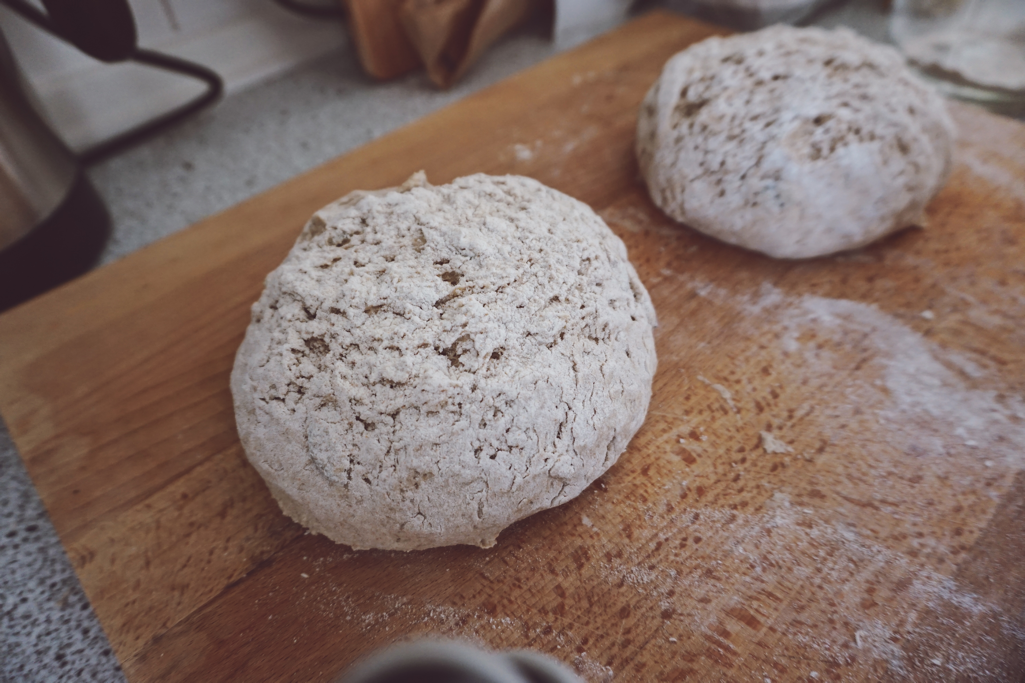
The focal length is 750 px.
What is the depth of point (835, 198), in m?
0.393
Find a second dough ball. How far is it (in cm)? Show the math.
Position in the image: (793, 139)
Endpoints: (640, 133), (950, 148)
Size in the image = √((950 − 640)² + (148 − 133)²) = 310 px
Physical size ≈ 16.8 cm
Depth = focal length × physical size / size in the image = 750 × 16.8 / 310 = 40.6 cm
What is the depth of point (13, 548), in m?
0.357
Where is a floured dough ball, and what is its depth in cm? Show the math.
Position in the image: (444, 360)
Endpoints: (244, 446), (637, 281)
Size in the image = √((637 − 244)² + (446 − 281)²) = 426 px
Physical size ≈ 18.2 cm
Depth = focal length × physical size / size in the image = 750 × 18.2 / 426 = 32.0 cm
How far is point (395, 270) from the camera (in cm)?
33.1
